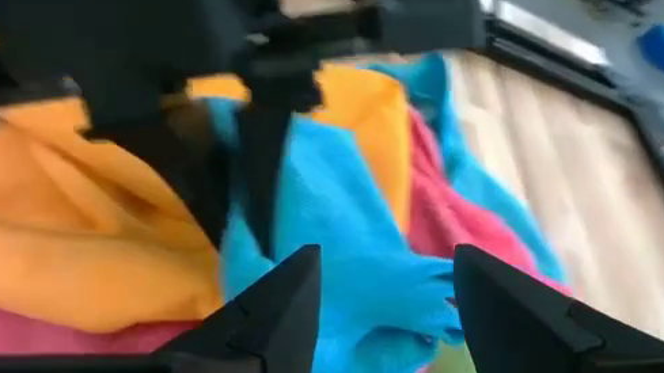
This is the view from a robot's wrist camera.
Input: How far back from the lens is pixel x=538, y=190?
Output: Roughly 418 mm from the viewpoint.
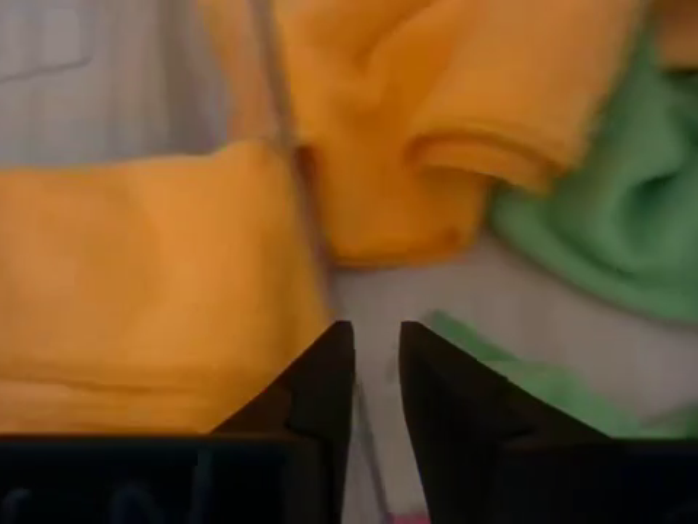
Input: How far back from the lens is pixel x=181, y=54?
Output: Roughly 228 mm from the viewpoint.
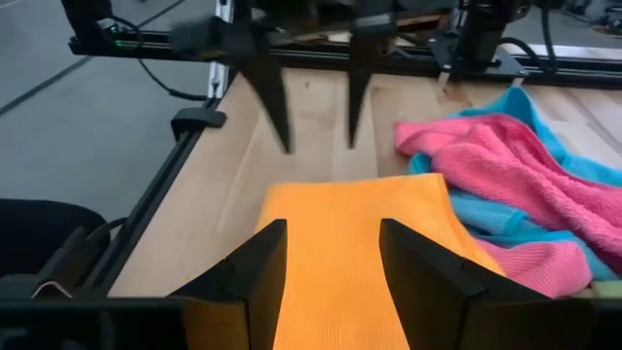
Input: How far back from the lens is pixel x=428, y=232?
Output: Roughly 206 mm from the viewpoint.
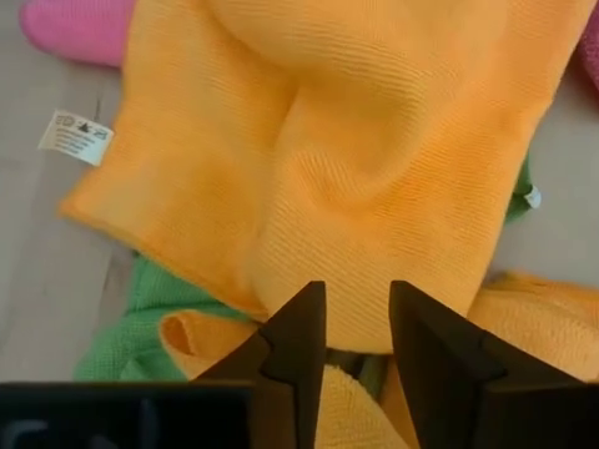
Input: How far back from the lens is pixel x=38, y=195?
Output: Roughly 219 mm from the viewpoint.
